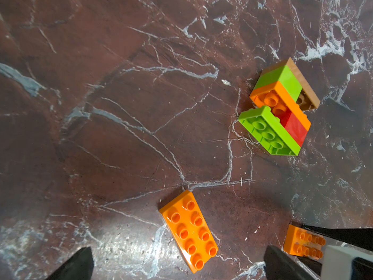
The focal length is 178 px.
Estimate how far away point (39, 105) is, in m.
0.119
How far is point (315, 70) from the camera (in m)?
0.243
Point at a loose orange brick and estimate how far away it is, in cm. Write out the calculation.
Position in the image: (188, 231)
Endpoints: (174, 198), (207, 261)
Size in the image = sqrt((207 - 174)^2 + (261 - 198)^2) = 71 px
Actual size: about 6.6 cm
Distance from the camera = focal length * actual size / size in the image = 178 * 6.6 / 71 = 16.5 cm
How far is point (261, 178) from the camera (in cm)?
20.6
